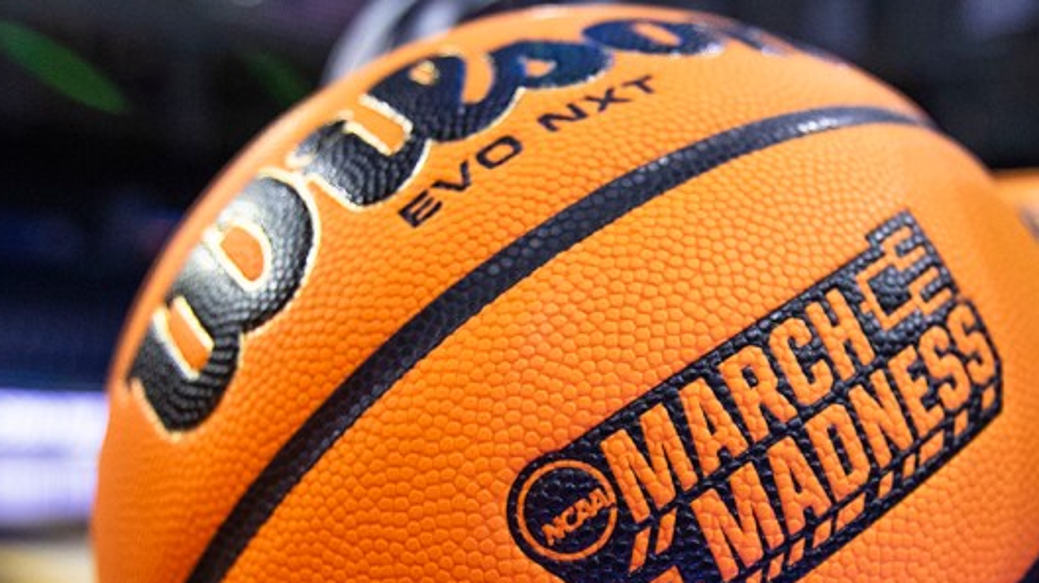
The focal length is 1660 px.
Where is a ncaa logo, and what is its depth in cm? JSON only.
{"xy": [564, 511], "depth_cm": 34.7}
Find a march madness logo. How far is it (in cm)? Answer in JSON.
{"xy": [751, 466], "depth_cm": 34.8}
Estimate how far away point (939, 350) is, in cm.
37.0
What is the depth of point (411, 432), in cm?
35.9
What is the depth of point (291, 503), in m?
0.370
